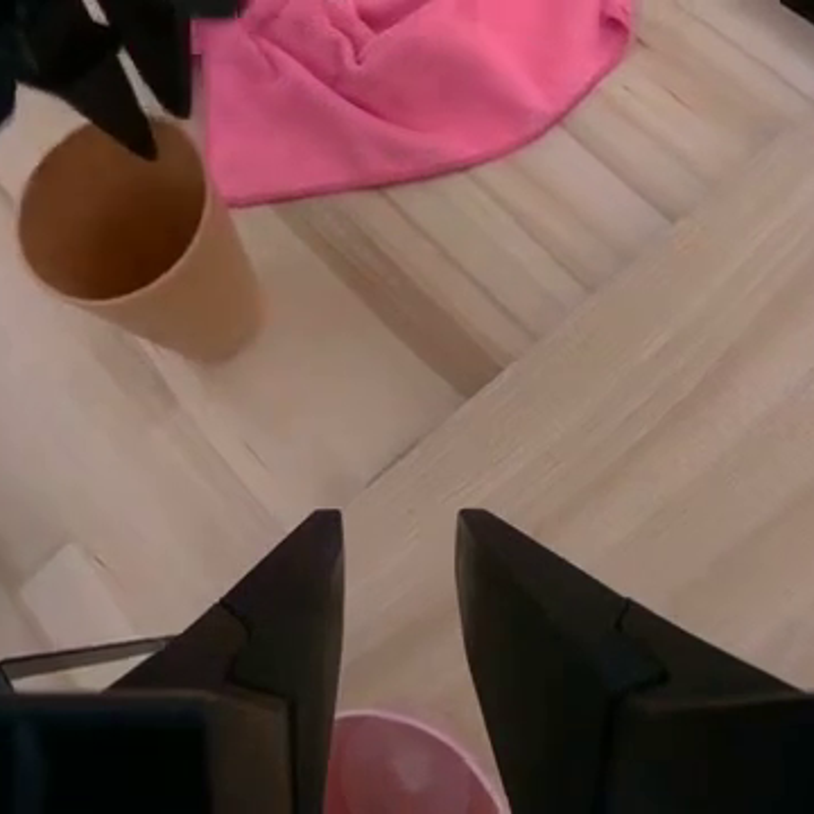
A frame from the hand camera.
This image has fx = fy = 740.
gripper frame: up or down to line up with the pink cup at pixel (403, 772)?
down
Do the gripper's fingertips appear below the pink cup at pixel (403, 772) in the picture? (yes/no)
no
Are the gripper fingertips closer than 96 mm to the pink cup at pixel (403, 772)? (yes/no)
no
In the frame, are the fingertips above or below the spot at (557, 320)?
below
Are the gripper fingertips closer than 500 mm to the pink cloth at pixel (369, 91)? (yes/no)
yes
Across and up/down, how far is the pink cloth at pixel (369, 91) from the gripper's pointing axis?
5 mm to the right, 81 mm up
